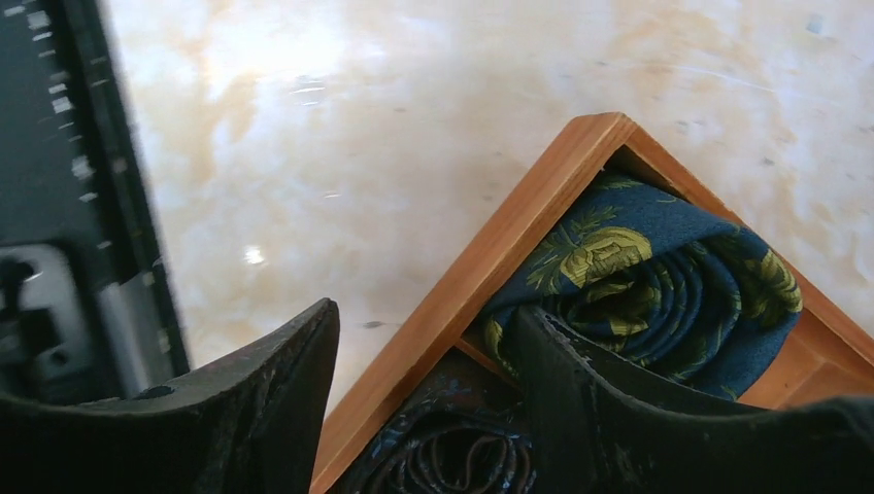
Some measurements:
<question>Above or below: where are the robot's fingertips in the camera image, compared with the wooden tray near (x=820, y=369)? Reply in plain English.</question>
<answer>The robot's fingertips appear above the wooden tray near (x=820, y=369) in the camera image.</answer>
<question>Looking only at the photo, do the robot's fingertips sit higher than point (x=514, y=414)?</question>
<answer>Yes.</answer>
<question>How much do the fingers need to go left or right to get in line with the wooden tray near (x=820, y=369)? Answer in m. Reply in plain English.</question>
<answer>It's 0.165 meters right.</answer>
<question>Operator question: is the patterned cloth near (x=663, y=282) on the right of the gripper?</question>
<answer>Yes</answer>
